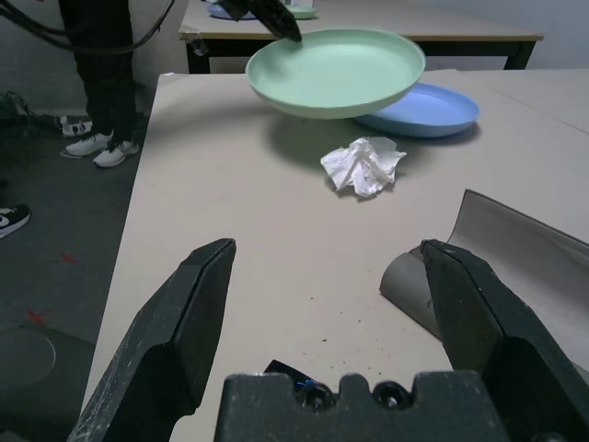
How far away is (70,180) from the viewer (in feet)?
5.282

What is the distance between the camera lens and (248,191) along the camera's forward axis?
0.323 metres

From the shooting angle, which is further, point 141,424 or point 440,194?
point 440,194

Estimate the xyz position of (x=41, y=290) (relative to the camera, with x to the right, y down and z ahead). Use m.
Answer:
(-0.756, 0.215, 1.098)

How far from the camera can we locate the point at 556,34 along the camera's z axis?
152.2cm

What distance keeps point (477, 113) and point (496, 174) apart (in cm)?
12.7

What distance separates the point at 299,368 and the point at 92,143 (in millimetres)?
1910

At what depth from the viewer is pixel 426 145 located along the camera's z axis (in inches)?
16.87

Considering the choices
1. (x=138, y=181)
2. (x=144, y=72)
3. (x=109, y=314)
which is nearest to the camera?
(x=109, y=314)

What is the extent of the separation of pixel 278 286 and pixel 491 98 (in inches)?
22.20

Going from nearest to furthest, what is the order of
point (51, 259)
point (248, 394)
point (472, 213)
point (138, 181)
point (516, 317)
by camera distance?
point (248, 394), point (516, 317), point (472, 213), point (138, 181), point (51, 259)

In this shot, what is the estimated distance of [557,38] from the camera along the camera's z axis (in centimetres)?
152.0

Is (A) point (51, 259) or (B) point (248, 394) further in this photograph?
(A) point (51, 259)

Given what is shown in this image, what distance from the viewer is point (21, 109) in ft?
6.400

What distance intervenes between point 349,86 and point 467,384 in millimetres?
380

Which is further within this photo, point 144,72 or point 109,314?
point 144,72

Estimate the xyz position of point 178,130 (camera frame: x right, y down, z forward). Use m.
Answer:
(-0.128, -0.104, 0.419)

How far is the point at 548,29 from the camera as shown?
1554 mm

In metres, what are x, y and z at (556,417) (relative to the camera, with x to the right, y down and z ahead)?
(0.049, 0.036, 0.066)

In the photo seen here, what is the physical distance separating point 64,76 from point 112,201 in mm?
972

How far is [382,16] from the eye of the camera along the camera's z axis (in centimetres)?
139.6

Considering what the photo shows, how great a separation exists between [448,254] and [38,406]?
0.374 meters

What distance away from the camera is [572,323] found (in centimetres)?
22.3
